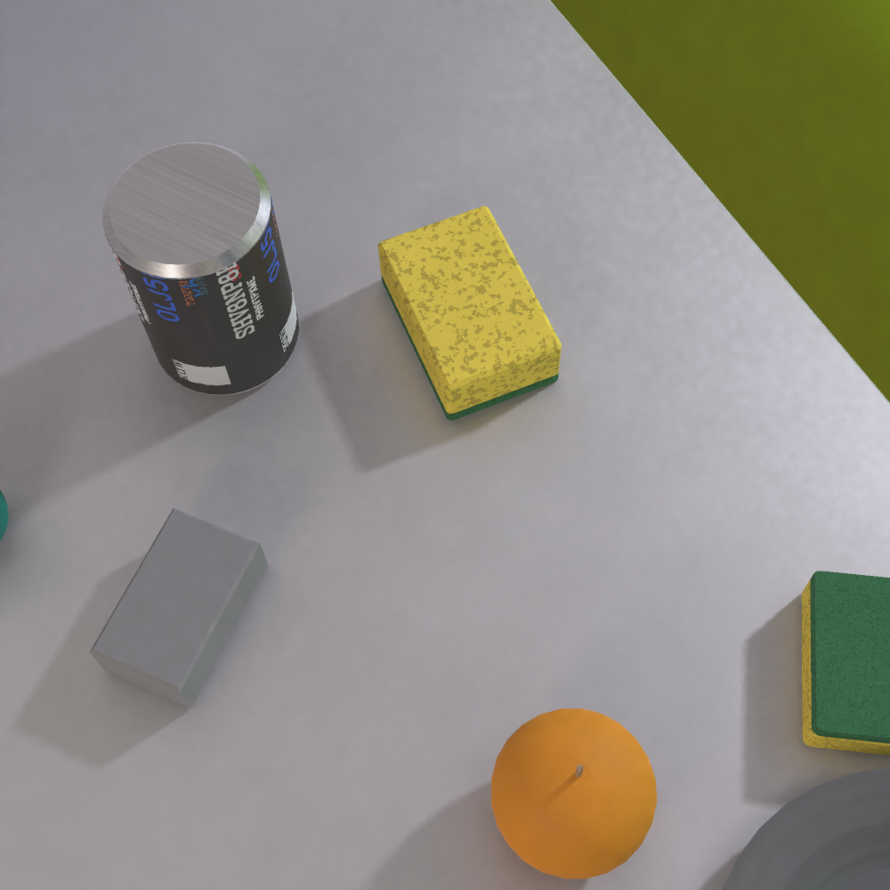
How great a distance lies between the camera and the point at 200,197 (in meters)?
0.574

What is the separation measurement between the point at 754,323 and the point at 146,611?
1.086 feet

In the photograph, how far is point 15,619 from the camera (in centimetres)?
60.3

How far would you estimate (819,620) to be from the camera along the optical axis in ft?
1.865

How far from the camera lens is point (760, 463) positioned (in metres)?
0.631

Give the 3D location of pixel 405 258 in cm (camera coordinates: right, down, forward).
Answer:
(-2.0, -9.2, 65.0)

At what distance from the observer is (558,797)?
1.644ft

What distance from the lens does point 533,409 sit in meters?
0.647

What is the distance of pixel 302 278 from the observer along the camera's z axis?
686 millimetres

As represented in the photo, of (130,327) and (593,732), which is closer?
(593,732)

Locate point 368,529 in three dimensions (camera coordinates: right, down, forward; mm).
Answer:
(-36, 40, 620)

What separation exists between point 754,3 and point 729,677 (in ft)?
2.247

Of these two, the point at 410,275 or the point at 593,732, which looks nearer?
the point at 593,732

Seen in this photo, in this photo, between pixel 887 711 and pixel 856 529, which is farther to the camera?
pixel 856 529

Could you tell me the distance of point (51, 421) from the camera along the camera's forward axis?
0.650 meters

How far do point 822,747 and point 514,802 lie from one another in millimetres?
146
